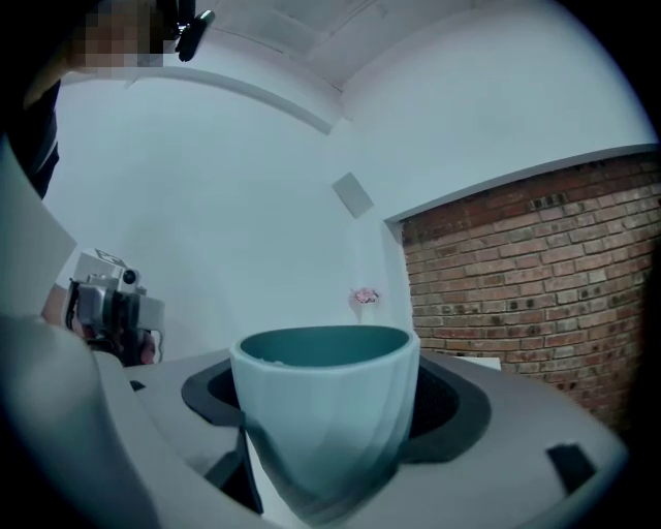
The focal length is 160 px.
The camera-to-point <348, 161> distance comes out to 705 mm.
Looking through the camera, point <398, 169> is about 703 mm away.
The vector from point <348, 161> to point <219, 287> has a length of 790 mm.
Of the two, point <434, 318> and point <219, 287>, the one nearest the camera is point <219, 287>.
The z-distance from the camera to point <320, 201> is 724 mm.
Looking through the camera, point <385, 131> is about 751 mm away.
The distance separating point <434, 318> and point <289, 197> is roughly 882 mm.
